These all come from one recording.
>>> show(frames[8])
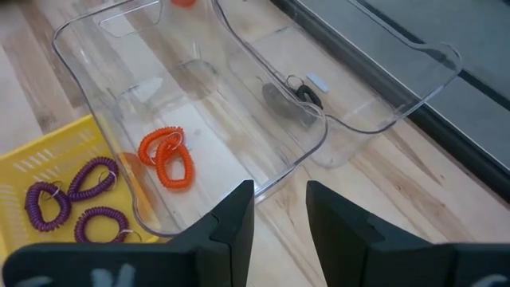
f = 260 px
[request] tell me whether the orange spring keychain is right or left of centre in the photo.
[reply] Left.
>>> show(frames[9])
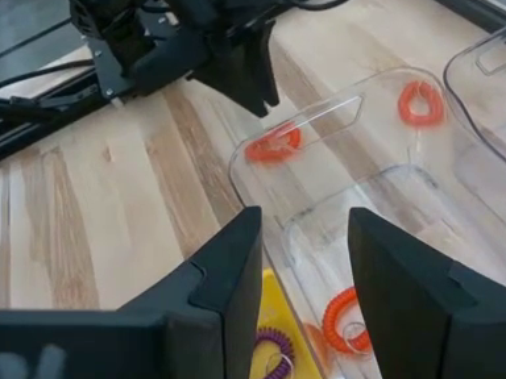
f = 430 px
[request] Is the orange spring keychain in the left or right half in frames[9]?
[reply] Right.
